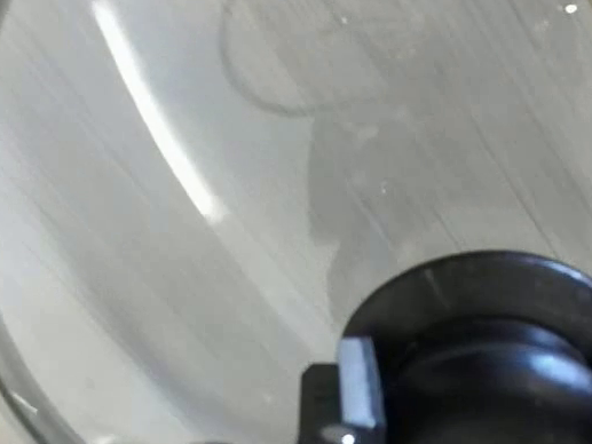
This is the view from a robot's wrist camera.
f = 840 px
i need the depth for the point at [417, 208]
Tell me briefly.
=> The point at [417, 208] is at a depth of 0.288 m.
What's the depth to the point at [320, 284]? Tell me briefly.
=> The point at [320, 284] sits 0.309 m from the camera.
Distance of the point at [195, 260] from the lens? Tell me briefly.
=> The range from the camera to the point at [195, 260] is 0.315 m.
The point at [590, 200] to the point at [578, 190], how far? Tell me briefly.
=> The distance of the point at [590, 200] from the point at [578, 190] is about 0.005 m.
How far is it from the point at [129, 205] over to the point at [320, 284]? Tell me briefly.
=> The real-world distance between the point at [129, 205] and the point at [320, 284] is approximately 0.075 m.
